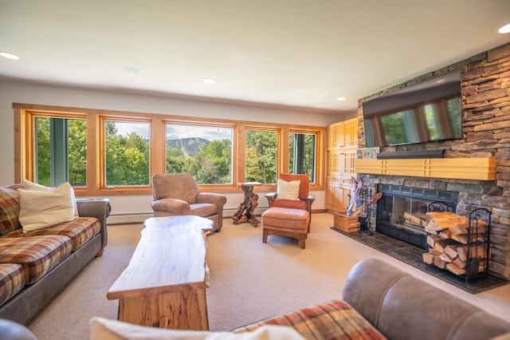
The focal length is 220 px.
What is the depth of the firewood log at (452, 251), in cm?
221.3
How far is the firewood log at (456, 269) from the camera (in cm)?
217.8
